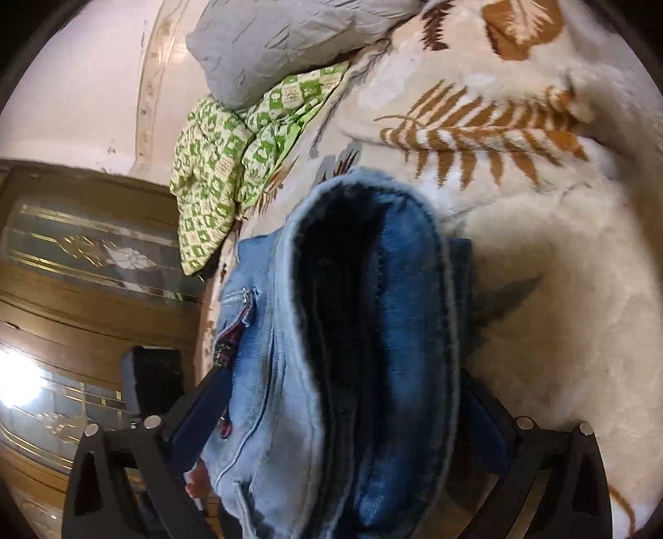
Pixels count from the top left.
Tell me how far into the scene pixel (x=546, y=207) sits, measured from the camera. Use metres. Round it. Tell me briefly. 0.08 m.
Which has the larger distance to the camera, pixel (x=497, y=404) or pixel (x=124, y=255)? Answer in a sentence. Pixel (x=124, y=255) is more distant.
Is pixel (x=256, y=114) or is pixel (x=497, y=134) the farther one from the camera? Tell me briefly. Looks like pixel (x=256, y=114).
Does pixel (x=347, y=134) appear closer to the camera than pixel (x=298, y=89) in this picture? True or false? True
